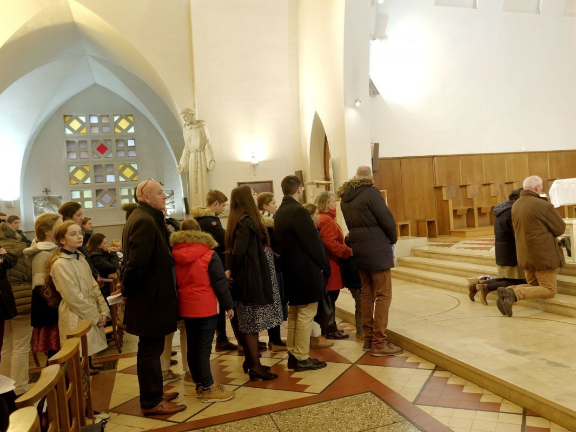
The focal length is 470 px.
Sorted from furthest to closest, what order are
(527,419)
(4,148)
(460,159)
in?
(4,148) → (460,159) → (527,419)

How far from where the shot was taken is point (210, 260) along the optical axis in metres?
3.20

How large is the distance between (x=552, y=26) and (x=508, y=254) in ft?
31.5

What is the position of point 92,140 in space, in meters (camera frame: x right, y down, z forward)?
(-6.32, -2.43, 14.90)

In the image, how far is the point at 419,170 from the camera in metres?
10.9

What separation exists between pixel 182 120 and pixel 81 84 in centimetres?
606

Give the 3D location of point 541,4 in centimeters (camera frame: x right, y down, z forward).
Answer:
(630, -527, 1175)

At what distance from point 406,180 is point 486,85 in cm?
321

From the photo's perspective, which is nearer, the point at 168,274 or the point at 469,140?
the point at 168,274

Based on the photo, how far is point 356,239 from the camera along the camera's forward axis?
403 cm

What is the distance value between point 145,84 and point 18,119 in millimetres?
3733

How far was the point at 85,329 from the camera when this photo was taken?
2365 millimetres

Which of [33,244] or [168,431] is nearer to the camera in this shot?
[168,431]

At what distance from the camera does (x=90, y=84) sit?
14766 mm

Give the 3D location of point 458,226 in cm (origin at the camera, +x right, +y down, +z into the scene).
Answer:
(393, 25, 1080)

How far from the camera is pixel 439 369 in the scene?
3607mm

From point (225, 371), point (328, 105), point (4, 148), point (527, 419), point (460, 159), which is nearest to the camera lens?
point (527, 419)

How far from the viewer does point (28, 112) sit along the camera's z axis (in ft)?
43.3

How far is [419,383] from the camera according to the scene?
336cm

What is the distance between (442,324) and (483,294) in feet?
2.98

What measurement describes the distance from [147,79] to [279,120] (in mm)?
3637

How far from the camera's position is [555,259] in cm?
450
